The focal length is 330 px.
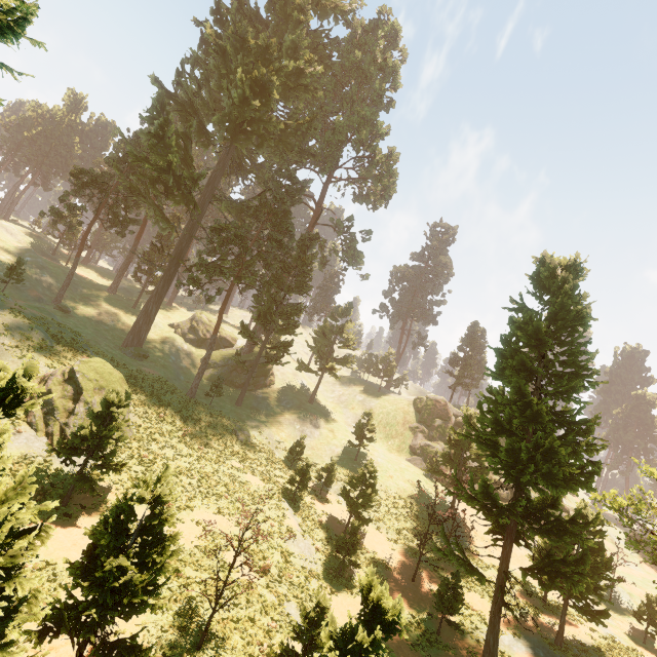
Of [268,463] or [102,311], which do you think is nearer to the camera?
[268,463]

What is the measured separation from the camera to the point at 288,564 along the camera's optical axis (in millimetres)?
19984

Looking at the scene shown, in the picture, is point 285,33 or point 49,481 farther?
point 285,33

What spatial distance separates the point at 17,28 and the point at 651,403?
344ft

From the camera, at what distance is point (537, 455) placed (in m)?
16.3

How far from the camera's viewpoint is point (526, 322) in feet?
65.0

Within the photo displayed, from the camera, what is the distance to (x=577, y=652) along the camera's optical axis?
2078 cm

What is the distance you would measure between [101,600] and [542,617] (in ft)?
98.5

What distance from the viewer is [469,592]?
24219mm

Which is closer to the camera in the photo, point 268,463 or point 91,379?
point 91,379

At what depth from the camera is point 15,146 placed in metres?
66.3

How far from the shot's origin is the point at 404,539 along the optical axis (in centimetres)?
2891

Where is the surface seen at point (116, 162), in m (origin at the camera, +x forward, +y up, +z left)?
(40.66, 20.52, 26.24)

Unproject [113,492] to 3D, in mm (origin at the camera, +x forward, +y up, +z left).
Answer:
(18828, -9385, 12327)

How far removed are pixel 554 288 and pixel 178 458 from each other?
1110 inches

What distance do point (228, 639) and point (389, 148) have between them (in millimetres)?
52175

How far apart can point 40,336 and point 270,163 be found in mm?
35699

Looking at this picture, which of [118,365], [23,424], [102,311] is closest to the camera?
[23,424]

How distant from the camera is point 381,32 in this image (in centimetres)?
4838

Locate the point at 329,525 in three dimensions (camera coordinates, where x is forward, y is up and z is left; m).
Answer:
(26.95, -16.13, -0.04)

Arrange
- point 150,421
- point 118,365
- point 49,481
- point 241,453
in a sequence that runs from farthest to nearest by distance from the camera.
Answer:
point 118,365, point 241,453, point 150,421, point 49,481

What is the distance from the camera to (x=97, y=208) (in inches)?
1651

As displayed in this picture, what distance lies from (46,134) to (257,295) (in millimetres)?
59236
